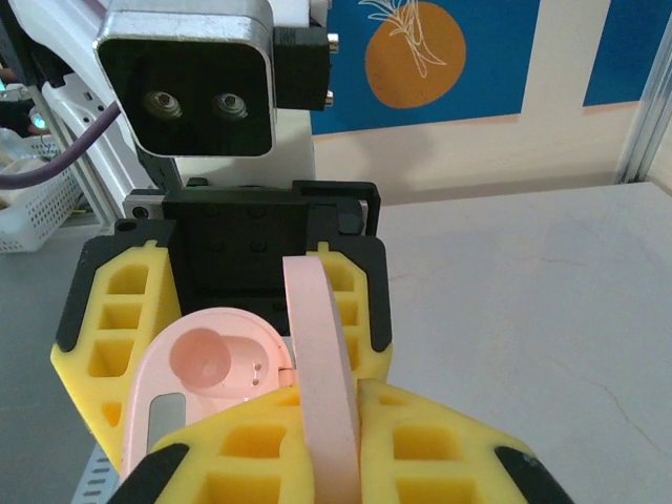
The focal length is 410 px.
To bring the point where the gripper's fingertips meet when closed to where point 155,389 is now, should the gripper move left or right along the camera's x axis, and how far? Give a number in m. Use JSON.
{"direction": "left", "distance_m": 0.043}

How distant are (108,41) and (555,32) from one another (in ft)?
2.426

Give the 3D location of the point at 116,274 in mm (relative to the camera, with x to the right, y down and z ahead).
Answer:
(-64, 7, 121)

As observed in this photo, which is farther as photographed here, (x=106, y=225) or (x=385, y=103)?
(x=106, y=225)

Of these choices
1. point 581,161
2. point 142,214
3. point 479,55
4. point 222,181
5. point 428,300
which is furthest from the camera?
point 581,161

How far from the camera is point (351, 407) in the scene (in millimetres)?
68

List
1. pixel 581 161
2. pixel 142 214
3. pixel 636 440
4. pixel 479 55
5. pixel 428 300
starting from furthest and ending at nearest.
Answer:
pixel 581 161, pixel 479 55, pixel 428 300, pixel 636 440, pixel 142 214

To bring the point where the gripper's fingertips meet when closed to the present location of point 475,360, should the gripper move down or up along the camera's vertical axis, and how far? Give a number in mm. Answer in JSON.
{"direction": "down", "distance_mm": 94}

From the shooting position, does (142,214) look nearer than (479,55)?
Yes

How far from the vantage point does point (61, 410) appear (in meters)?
0.490

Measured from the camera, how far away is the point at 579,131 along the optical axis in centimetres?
74.8

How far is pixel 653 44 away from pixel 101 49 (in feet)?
2.781

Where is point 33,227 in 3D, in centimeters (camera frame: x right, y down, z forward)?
(-53.5, -4.4, 72.6)

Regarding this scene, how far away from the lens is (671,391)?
43.1cm

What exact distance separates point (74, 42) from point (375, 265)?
318 millimetres

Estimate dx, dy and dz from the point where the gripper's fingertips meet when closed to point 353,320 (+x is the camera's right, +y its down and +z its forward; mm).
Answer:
(4, -13, 28)

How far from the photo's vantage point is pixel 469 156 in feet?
2.533

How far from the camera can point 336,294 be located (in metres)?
0.123

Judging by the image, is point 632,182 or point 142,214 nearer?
point 142,214

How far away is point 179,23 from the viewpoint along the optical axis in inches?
3.78

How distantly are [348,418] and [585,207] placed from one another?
2.550 feet

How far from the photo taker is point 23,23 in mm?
331

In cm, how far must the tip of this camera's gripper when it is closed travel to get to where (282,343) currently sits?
2.2

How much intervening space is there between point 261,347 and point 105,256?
2.32 inches

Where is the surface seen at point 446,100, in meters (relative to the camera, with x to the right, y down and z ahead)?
(0.193, -0.260, 0.703)

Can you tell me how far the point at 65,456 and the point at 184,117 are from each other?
1.614ft

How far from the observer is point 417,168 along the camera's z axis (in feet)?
2.573
